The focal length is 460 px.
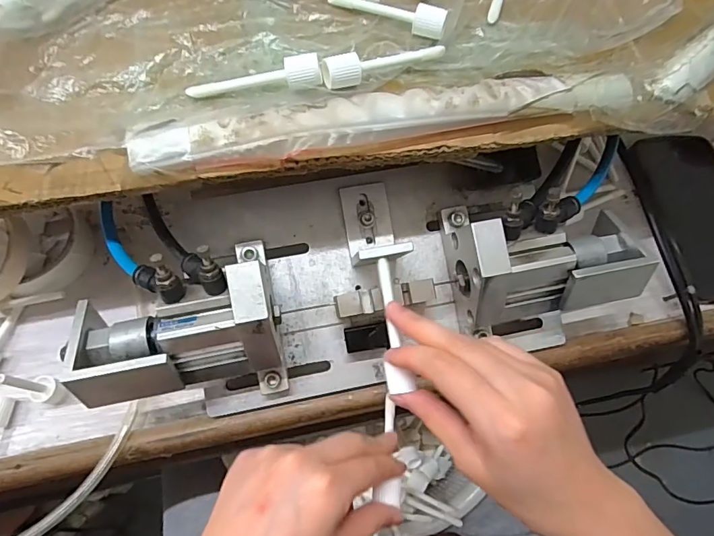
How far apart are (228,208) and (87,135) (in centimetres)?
11.1

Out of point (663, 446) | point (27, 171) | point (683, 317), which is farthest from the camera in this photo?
point (663, 446)

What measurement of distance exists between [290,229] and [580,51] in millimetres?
235

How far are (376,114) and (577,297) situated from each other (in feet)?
0.603

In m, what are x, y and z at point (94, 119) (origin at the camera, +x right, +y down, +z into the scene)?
(-0.157, -0.089, 0.275)

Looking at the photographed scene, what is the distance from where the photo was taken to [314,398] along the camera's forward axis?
344 millimetres

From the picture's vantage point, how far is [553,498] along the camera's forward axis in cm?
21.8

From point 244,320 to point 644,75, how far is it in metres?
0.294

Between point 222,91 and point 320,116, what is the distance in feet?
0.219

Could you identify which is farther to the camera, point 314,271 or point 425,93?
point 314,271

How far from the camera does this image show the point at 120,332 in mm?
291

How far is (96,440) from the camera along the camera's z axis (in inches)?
13.09

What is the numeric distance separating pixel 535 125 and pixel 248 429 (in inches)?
11.36

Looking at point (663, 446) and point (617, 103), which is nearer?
point (617, 103)

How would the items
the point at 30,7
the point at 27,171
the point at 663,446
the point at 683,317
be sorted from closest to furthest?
the point at 27,171, the point at 30,7, the point at 683,317, the point at 663,446

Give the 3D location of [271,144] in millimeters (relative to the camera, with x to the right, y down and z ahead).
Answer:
(-48, -69, 256)

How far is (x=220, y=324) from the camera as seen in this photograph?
0.275 metres

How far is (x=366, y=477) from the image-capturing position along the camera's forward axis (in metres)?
0.244

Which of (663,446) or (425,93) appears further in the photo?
(663,446)

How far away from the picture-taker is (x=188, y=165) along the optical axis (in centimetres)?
25.9

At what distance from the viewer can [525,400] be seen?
0.718ft

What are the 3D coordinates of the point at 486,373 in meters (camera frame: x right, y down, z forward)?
(0.065, 0.053, 0.229)

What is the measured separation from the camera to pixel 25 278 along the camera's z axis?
0.354 metres
